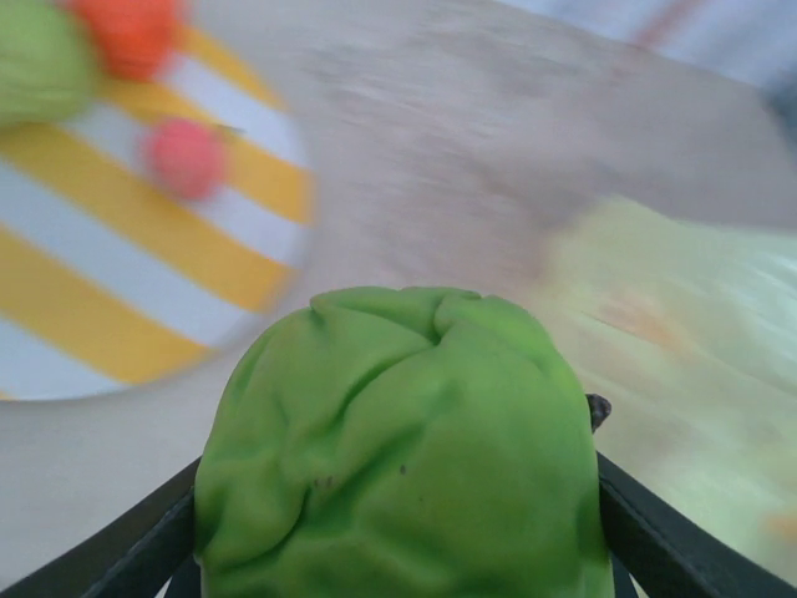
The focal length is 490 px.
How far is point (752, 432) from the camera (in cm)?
40.6
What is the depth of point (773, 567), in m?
0.359
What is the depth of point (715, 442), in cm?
38.4
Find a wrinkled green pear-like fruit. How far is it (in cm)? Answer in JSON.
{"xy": [399, 449], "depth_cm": 7.0}
